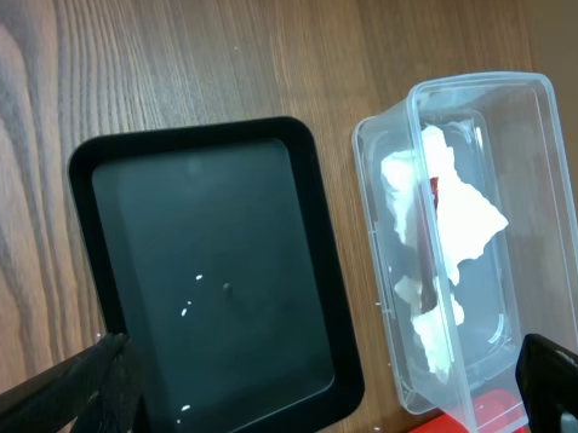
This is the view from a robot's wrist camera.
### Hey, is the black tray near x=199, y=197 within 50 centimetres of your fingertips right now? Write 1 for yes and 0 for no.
1

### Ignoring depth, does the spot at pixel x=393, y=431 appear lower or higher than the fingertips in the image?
lower

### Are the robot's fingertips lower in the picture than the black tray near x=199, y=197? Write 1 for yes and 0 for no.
1

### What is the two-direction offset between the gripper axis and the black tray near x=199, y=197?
left by 11.3 centimetres; down by 6.3 centimetres

